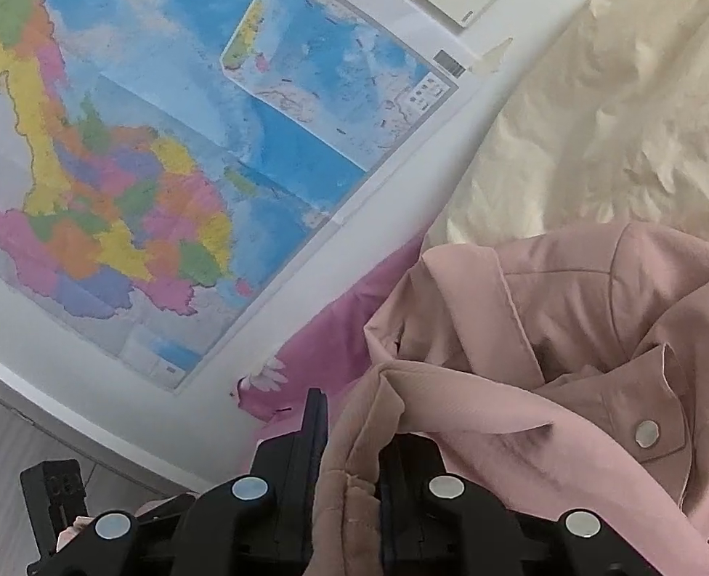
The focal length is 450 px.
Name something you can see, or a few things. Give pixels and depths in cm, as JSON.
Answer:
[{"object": "coat", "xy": [581, 358], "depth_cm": 25.9}]

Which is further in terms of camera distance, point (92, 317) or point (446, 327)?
point (92, 317)

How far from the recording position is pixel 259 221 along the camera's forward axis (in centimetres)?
55.4

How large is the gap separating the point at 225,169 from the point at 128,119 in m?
0.141

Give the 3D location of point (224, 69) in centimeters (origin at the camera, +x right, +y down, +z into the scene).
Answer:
(-13.2, -22.3, 40.5)

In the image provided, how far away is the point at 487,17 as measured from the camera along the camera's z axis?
1.062 ft

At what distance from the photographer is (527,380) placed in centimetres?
29.0

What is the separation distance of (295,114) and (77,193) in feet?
1.252

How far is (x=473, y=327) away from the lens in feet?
1.088

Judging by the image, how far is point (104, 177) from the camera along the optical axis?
1.770 feet

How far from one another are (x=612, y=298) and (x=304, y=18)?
13.52 inches

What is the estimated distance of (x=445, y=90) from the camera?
0.382 metres

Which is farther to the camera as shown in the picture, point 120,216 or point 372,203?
point 120,216

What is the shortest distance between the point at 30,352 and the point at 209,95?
3.791 feet

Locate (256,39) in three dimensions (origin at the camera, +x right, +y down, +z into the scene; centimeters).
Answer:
(-9.2, -23.9, 37.7)

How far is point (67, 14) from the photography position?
1.193ft

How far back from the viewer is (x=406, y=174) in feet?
1.512

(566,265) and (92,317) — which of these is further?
(92,317)
